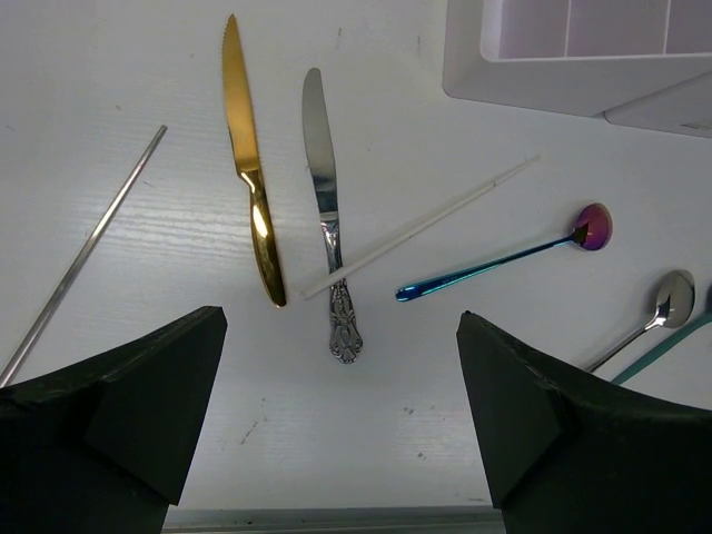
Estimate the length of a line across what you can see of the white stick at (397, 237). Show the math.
Real size: about 22.9 cm
Endpoints: (301, 295), (535, 156)
Size in pixels = sqrt((535 - 301)^2 + (295 - 156)^2) = 272 px
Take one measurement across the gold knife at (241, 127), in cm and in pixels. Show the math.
Real size: about 20.4 cm
Endpoints: (224, 31), (273, 302)
Size in pixels = sqrt((273 - 224)^2 + (302 - 31)^2) = 275 px
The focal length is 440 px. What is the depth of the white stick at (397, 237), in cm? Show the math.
Distance = focal length * real size / size in pixels = 440 * 22.9 / 272 = 37.0 cm
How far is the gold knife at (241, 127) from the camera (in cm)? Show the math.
Distance = focal length * real size / size in pixels = 440 * 20.4 / 275 = 32.6 cm
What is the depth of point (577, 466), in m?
0.069
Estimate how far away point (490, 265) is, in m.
0.365
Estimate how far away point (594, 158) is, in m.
0.380
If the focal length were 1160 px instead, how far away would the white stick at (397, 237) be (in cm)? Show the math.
Distance = focal length * real size / size in pixels = 1160 * 22.9 / 272 = 97.7 cm
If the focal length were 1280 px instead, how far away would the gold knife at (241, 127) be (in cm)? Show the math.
Distance = focal length * real size / size in pixels = 1280 * 20.4 / 275 = 95.0 cm
